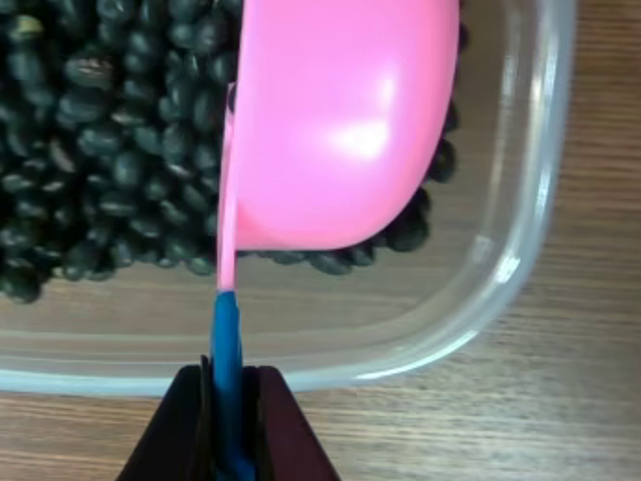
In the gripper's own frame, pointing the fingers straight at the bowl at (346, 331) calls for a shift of 4 centimeters to the right and 7 centimeters down.
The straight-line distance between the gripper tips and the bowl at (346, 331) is 12 centimeters.
